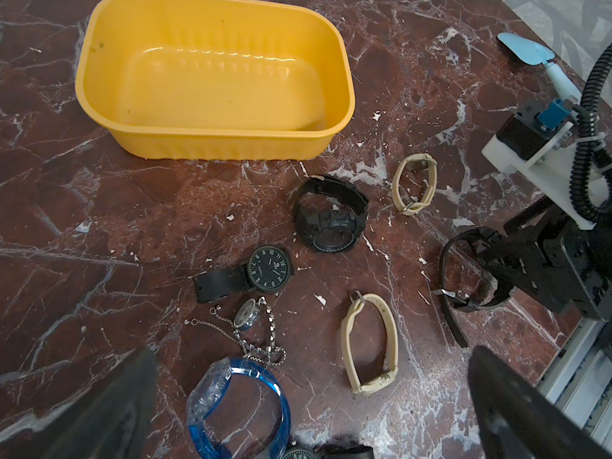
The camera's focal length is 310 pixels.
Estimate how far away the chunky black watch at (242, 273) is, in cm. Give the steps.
True size ≈ 8.5 cm
Opposite edges: (195, 280), (292, 266)
Size in pixels = √((292 − 195)² + (280 − 266)²) = 98 px
Distance from the camera = focal length × true size / size in pixels = 310 × 8.5 / 98 = 26.9 cm
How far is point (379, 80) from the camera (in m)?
0.43
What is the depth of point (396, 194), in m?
0.34
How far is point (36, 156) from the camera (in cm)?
28.8
